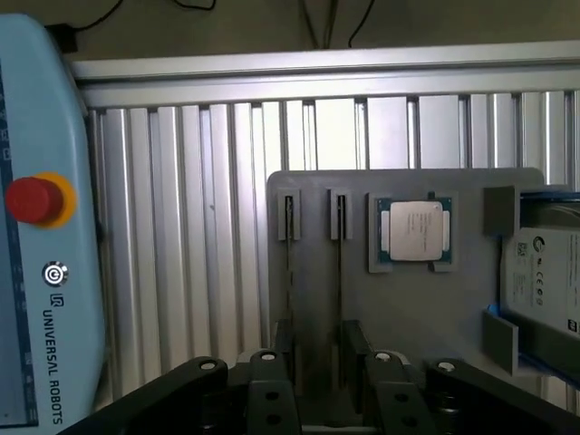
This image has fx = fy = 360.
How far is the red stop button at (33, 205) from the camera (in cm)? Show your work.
Physical span ≈ 2.8 cm
Opposite edges: (33, 177), (33, 223)
Span in pixels = 223 - 177 = 46 px
Depth = focal length · physical span / span in pixels = 360 · 2.8 / 46 = 21.9 cm
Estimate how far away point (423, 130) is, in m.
0.27
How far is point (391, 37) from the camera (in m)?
1.07
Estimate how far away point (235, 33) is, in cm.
111.4
